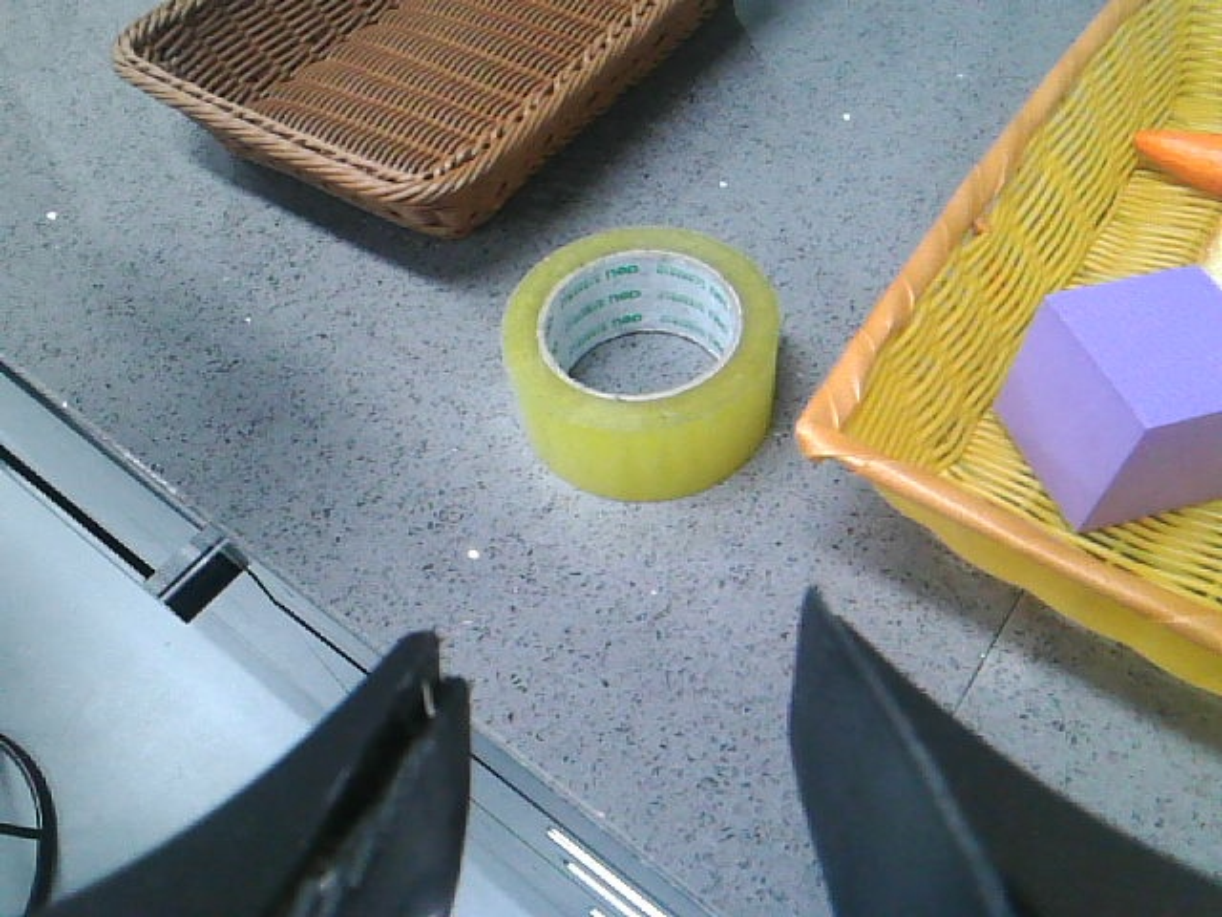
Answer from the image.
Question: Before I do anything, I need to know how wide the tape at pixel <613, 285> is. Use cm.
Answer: For the tape at pixel <613, 285>, the width is 10.3 centimetres.

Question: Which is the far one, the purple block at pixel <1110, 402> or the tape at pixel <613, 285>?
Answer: Of the purple block at pixel <1110, 402> and the tape at pixel <613, 285>, the one with the larger depth is the tape.

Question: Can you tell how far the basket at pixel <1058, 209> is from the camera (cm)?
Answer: The estimated depth of the basket at pixel <1058, 209> from the camera is 41.2 centimetres.

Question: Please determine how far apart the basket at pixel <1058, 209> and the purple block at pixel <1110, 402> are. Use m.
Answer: The distance of the basket at pixel <1058, 209> from the purple block at pixel <1110, 402> is about 0.150 metres.

